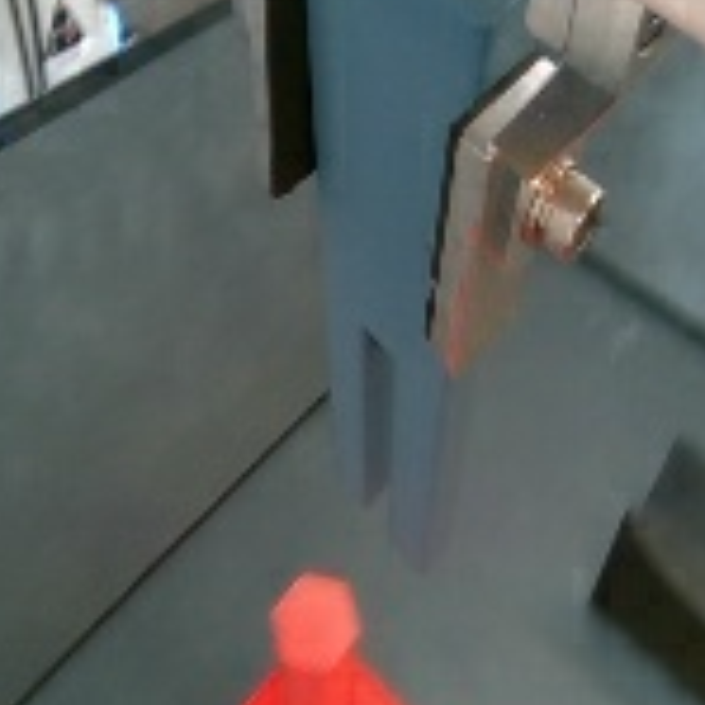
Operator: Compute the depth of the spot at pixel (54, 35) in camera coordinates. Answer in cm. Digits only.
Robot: 58.8
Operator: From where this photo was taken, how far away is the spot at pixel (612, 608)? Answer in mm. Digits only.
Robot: 454
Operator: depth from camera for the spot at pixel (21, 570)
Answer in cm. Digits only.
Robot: 41.2
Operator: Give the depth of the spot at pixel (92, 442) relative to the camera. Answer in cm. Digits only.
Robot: 44.0
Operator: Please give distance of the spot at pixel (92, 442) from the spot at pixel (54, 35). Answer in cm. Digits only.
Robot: 28.6
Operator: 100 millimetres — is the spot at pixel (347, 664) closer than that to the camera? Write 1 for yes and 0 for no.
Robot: 0
